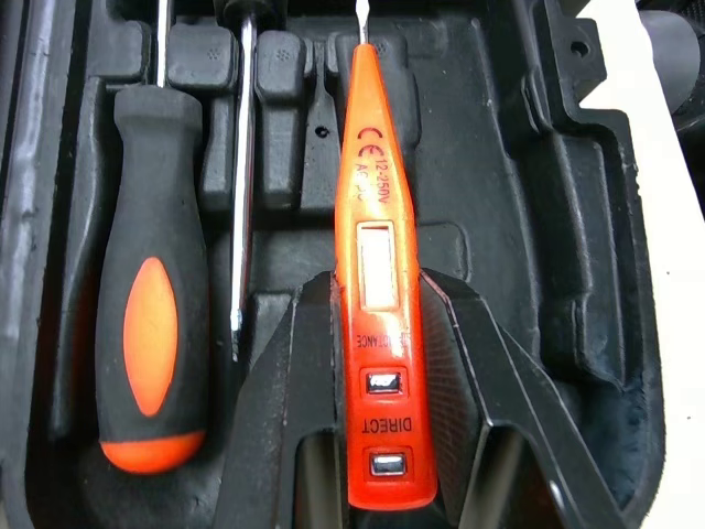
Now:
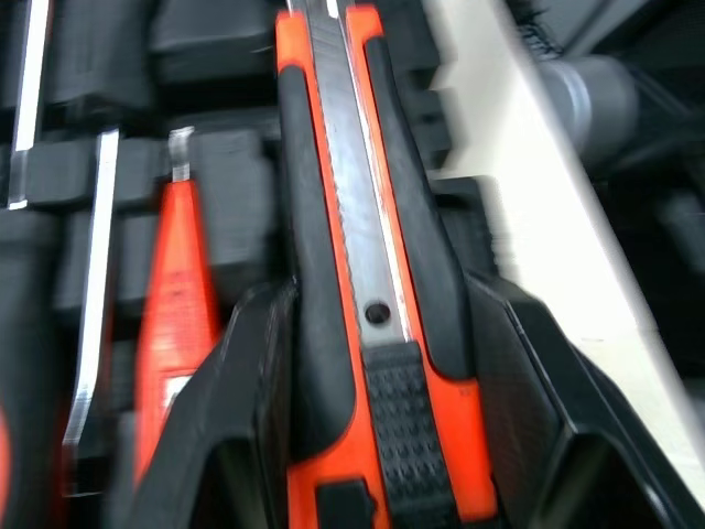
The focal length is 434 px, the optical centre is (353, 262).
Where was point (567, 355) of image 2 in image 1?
on the gripper
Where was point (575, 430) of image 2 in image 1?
on the gripper
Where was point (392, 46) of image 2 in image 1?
out of view
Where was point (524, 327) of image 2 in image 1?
on the gripper
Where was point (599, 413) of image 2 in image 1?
on the gripper
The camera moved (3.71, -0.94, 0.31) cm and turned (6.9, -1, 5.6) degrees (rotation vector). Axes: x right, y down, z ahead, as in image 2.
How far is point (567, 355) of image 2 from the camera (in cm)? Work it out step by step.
Same point in image 1: it moves with the camera, so can't triangulate
Depth by eye ≈ 6.3 cm
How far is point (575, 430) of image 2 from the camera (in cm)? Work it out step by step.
Same point in image 1: it moves with the camera, so can't triangulate
Depth by eye ≈ 5.6 cm
